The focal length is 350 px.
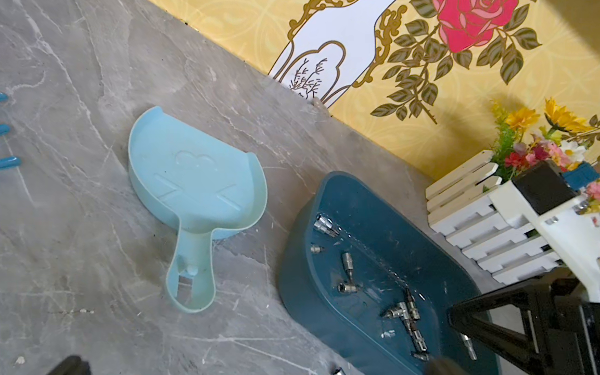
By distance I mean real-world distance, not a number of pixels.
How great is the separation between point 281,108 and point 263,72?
0.089 m

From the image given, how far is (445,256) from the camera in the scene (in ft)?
1.414

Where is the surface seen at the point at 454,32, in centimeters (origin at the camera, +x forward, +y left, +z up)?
(54.5, -22.1, 21.4)

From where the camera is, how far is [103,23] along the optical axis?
37.5 centimetres

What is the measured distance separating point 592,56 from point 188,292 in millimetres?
663

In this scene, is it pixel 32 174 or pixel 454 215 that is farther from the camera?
pixel 454 215

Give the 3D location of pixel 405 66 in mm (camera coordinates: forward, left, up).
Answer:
(580, -163, 180)

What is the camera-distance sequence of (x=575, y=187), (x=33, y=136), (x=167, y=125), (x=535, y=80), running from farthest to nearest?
(x=535, y=80) > (x=167, y=125) > (x=575, y=187) > (x=33, y=136)

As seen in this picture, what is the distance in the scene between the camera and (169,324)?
259 millimetres

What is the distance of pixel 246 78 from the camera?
1.639ft

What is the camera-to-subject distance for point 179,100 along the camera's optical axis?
389mm

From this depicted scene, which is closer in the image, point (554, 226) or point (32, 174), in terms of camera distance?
point (32, 174)

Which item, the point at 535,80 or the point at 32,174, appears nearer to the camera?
the point at 32,174

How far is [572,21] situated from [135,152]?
1.994 feet

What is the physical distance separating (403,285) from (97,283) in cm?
35.8

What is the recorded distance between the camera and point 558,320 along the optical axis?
26.1 cm

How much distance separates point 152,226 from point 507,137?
512 millimetres

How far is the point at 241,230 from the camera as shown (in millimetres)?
324

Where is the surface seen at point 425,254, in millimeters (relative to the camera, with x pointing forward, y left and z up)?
(437, -144, -73)

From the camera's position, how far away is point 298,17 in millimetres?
513

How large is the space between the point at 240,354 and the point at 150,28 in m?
0.375

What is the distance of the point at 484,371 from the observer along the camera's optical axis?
1.283 ft

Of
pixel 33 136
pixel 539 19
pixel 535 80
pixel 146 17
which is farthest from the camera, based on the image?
pixel 535 80
